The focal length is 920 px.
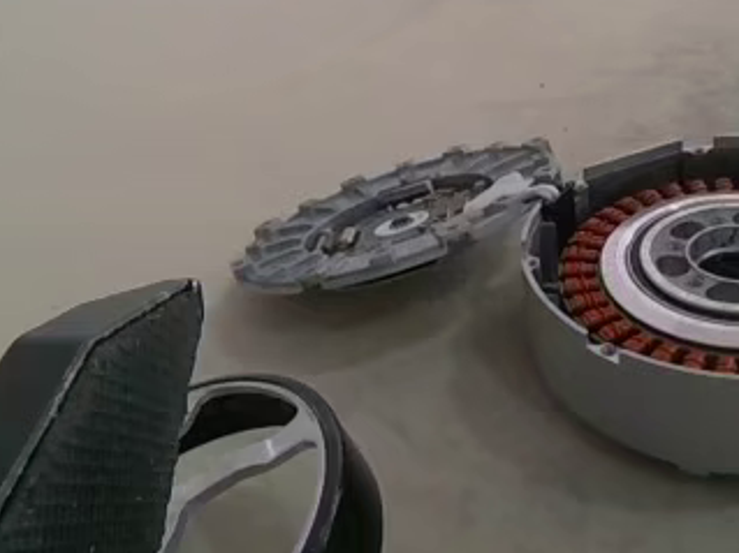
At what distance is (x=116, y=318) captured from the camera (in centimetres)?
8.5

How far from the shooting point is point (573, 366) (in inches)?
7.05

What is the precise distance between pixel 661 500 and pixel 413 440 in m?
0.050

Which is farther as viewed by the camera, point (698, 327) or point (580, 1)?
point (580, 1)

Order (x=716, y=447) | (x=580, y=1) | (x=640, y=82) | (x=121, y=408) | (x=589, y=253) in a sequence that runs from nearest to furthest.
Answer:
(x=121, y=408), (x=716, y=447), (x=589, y=253), (x=640, y=82), (x=580, y=1)

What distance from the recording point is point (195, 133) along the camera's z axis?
33.7 cm

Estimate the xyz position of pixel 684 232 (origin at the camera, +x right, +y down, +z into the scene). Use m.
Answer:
(0.072, -0.010, 0.201)

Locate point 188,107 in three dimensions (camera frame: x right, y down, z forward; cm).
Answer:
(-7.2, -6.7, 36.0)

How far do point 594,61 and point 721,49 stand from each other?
0.163 feet

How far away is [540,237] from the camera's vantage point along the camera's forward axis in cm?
21.3

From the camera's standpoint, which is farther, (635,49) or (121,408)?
(635,49)

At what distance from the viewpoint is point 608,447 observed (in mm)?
178

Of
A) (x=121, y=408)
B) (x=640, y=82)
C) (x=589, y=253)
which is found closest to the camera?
(x=121, y=408)

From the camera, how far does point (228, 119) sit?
0.344 meters

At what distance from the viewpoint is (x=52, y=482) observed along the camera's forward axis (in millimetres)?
68

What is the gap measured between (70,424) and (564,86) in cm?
28.8

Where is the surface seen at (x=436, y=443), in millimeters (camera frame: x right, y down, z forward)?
(14, 34, 184)

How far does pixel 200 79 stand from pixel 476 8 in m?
0.132

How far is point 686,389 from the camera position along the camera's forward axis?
0.519 ft

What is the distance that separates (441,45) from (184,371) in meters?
0.308

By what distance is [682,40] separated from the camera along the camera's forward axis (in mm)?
352

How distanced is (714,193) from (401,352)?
0.276 feet

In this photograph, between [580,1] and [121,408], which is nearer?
[121,408]
